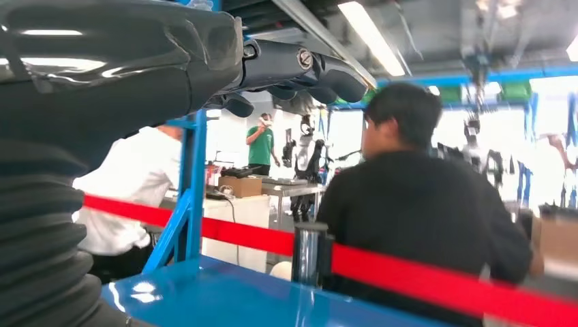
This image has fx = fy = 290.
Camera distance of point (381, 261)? 0.415 m from the camera.
